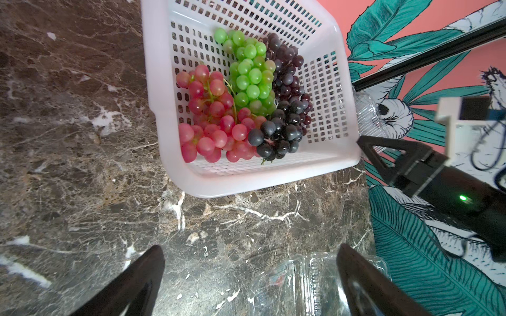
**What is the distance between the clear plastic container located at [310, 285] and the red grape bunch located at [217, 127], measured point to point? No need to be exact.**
14 in

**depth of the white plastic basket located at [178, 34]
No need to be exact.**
10 in

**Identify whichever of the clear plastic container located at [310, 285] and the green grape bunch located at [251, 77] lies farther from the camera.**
The clear plastic container

